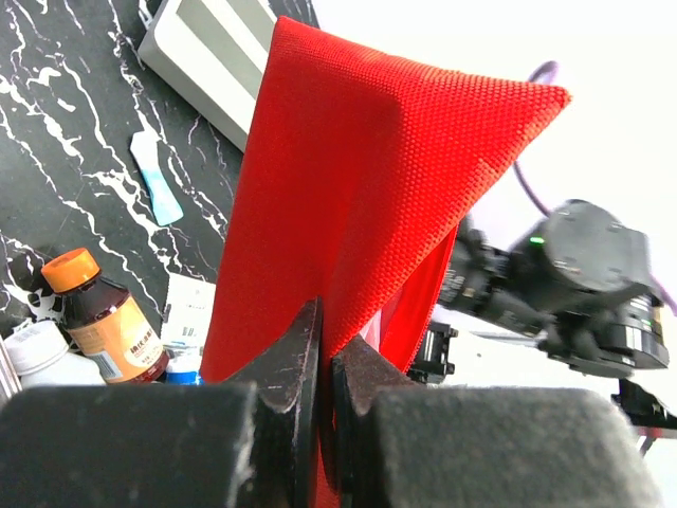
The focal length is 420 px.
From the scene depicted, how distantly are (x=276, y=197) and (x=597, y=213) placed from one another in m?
0.203

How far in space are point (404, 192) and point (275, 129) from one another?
0.071 meters

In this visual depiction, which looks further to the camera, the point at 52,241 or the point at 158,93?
the point at 158,93

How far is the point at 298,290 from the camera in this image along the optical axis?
142mm

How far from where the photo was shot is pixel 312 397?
7.5cm

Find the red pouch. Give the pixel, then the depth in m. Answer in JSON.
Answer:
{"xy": [370, 180], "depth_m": 0.101}

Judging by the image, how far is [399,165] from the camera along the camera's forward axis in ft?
0.306

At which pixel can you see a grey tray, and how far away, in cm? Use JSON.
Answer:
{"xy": [217, 54], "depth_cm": 39.9}

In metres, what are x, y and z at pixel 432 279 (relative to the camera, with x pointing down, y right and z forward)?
(0.009, 0.040, 0.164)

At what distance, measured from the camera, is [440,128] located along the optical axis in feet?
0.299

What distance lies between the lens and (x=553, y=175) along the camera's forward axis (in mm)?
612

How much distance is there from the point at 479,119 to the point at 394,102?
2.1 centimetres

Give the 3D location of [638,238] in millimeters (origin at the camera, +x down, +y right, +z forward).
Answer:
(-11, 180, 240)

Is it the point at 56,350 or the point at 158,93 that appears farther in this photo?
the point at 158,93

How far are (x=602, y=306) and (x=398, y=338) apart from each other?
6.68 inches

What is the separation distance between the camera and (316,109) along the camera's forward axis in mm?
130

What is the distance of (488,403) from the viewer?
0.107 feet

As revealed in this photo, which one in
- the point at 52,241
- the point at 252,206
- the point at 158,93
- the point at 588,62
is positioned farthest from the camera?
the point at 588,62

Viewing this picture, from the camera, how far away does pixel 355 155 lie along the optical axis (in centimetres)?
11.5
